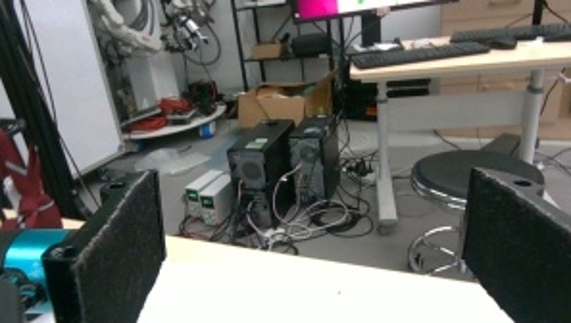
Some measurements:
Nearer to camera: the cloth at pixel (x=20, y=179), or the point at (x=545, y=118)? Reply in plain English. Depth-wise, of the cloth at pixel (x=20, y=179) and the point at (x=545, y=118), the nearer is the cloth at pixel (x=20, y=179).
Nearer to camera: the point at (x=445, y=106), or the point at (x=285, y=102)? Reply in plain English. Depth-wise, of the point at (x=445, y=106) and the point at (x=285, y=102), the nearer is the point at (x=445, y=106).
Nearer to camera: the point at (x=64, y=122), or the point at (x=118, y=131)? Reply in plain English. Depth-wise, of the point at (x=64, y=122) and the point at (x=118, y=131), the nearer is the point at (x=64, y=122).
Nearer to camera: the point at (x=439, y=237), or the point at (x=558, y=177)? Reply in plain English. Depth-wise, of the point at (x=439, y=237) and the point at (x=558, y=177), the nearer is the point at (x=439, y=237).
